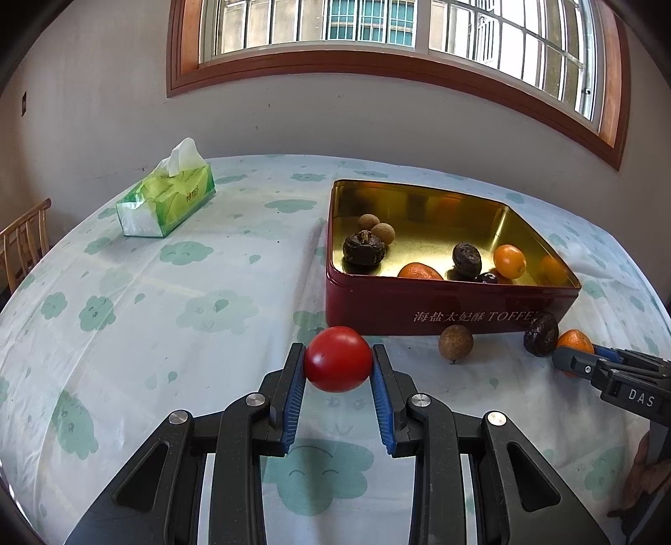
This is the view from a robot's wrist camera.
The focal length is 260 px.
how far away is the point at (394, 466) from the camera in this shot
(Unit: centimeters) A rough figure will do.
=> 11 cm
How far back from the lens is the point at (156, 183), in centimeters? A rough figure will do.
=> 26 cm
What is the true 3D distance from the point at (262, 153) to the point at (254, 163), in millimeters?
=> 208 mm
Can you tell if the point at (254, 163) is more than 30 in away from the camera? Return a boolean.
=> false
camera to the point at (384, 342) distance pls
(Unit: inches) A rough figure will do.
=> 7 in
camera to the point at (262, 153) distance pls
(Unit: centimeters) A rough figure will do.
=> 66 cm
